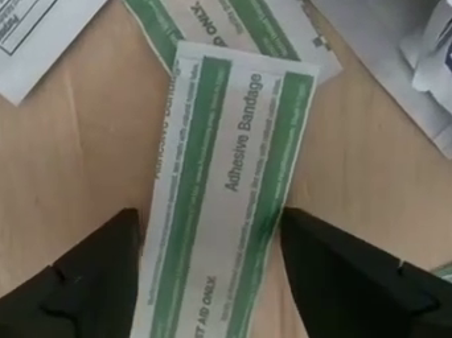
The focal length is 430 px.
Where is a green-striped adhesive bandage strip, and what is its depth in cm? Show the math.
Position in the image: (221, 205)
Opposite edges: (152, 207), (274, 227)
Apparent span = sqrt((274 - 152)^2 + (227 - 207)^2) = 124 px
Actual span ≈ 2.9 cm
Distance = focal length * actual span / apparent span = 430 * 2.9 / 124 = 10.1 cm
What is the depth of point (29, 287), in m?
0.067
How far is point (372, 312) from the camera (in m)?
0.067
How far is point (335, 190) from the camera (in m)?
0.096
